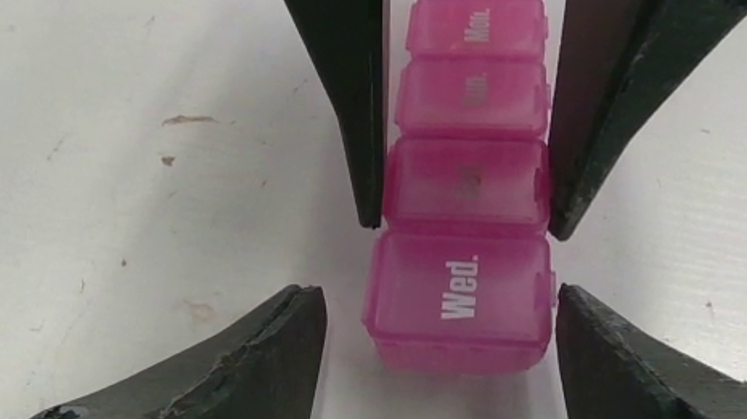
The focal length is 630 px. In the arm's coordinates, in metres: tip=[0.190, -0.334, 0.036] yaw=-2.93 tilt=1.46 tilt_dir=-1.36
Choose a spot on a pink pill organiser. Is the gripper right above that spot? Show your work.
Pink pill organiser: pixel (452, 98)
Going straight down, the gripper lands at: (436, 300)
Offset right in the image ≈ 0.004 m
Offset up in the image ≈ 0.046 m
Image right, in the arm's axes = (cos(yaw), sin(yaw)) = (cos(-2.93), sin(-2.93)) = (-0.978, -0.210)
Image up, in the arm's axes = (-sin(yaw), cos(yaw)) = (0.210, -0.978)
Move = offset right × image right + offset up × image up = 0.004 × (-0.978, -0.210) + 0.046 × (0.210, -0.978) = (0.006, -0.046) m
Target = tip + move = (0.190, -0.334) + (0.006, -0.046) = (0.196, -0.380) m
Distance to move = √(0.006² + (-0.046)²) = 0.046 m
Lined up (within 0.02 m)? 0.046 ≥ 0.02, so no
